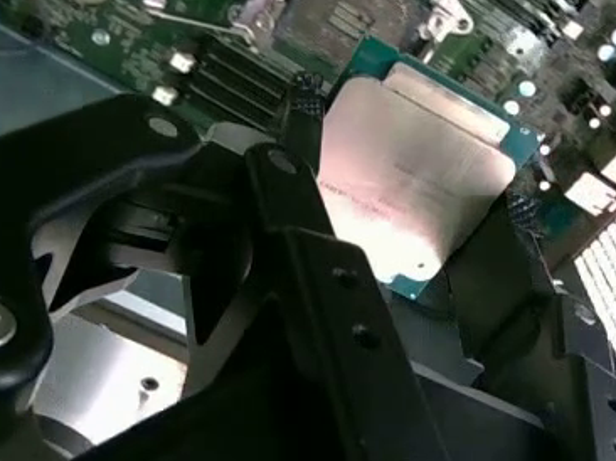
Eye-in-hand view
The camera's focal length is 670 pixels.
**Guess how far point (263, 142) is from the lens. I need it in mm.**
123 millimetres

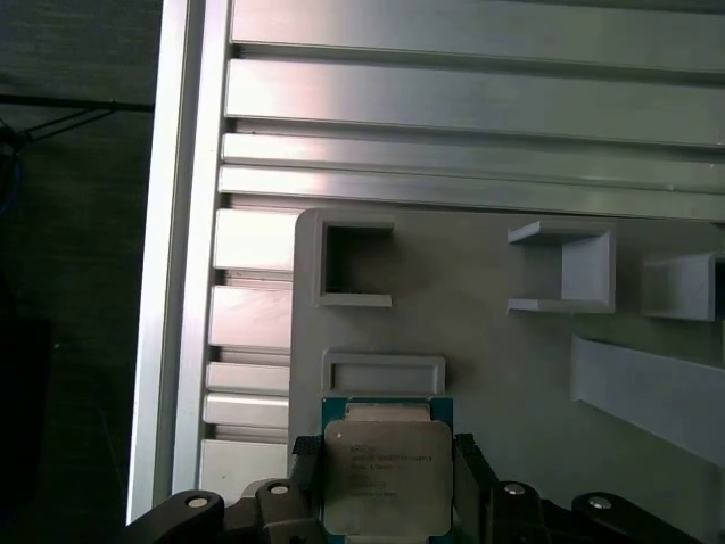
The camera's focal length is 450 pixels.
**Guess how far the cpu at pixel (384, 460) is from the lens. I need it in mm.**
148 millimetres

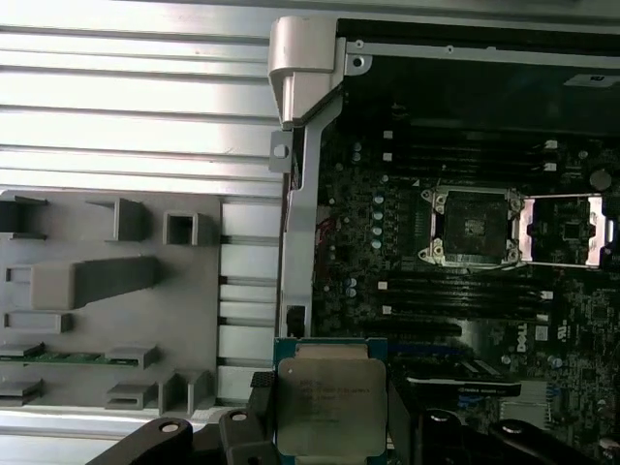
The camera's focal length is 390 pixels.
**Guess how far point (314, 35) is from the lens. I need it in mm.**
208 millimetres

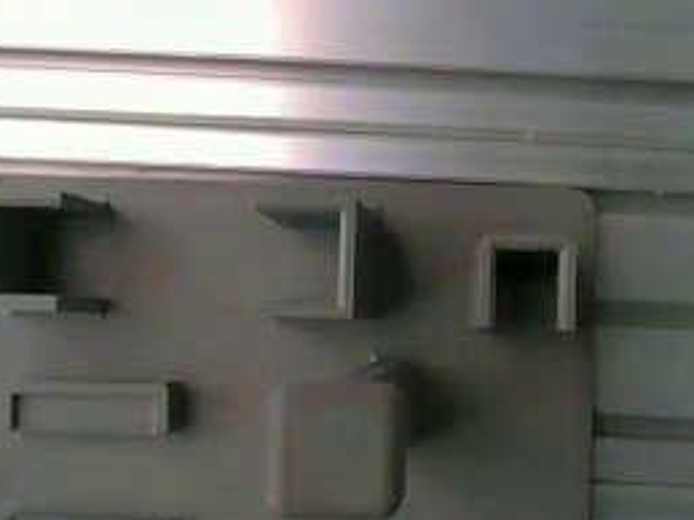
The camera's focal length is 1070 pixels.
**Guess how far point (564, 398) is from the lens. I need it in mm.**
363 millimetres

